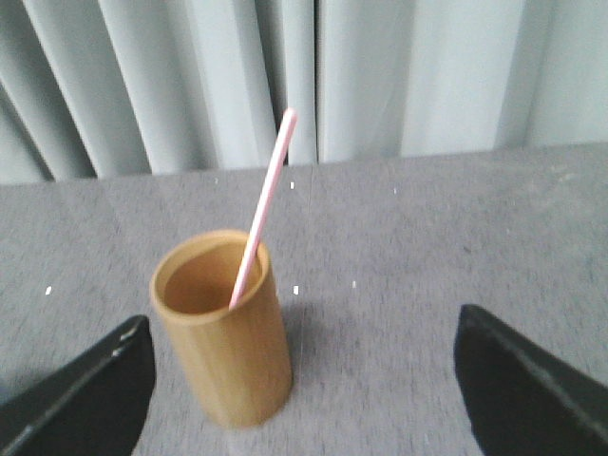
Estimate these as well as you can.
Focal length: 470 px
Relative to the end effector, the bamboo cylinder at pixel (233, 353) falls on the left.
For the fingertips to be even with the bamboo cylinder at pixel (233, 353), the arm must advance 0.15 meters.
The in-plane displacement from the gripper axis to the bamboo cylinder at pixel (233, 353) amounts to 0.05 meters left and 0.12 meters down.
